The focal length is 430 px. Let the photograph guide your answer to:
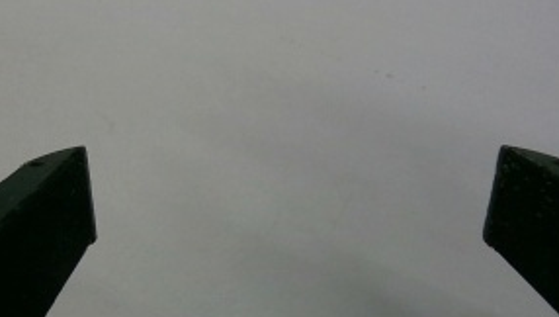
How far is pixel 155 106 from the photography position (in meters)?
0.172

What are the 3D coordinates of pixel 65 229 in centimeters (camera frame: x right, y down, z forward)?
(-4.1, 1.4, 7.9)

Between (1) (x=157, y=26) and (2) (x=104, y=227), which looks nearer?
(2) (x=104, y=227)

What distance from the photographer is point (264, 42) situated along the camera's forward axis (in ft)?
0.634

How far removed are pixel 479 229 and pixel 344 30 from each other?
0.105 meters

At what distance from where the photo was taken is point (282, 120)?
0.550 feet

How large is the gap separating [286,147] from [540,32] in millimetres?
130

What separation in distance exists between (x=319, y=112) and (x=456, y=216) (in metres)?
0.061

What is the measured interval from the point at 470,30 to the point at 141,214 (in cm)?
16.4

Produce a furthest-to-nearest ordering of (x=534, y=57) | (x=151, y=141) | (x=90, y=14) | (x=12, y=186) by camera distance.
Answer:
(x=90, y=14) > (x=534, y=57) > (x=151, y=141) > (x=12, y=186)

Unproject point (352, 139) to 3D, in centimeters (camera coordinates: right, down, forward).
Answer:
(2.7, -0.7, 16.2)

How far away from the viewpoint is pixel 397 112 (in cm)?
16.9

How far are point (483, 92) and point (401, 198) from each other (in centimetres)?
6.2

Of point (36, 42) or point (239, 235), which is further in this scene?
point (36, 42)

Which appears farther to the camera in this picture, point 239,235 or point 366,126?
point 366,126

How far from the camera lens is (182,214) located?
5.72 inches

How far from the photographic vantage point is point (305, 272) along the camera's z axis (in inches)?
5.28

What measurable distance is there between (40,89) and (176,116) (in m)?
0.066

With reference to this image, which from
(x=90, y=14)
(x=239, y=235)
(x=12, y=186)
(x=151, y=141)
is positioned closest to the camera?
(x=12, y=186)

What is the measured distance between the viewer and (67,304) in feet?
0.421

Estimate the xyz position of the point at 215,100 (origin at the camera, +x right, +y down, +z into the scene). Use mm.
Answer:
(-26, -24, 173)

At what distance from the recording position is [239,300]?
0.426 feet

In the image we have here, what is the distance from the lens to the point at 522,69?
0.596 feet
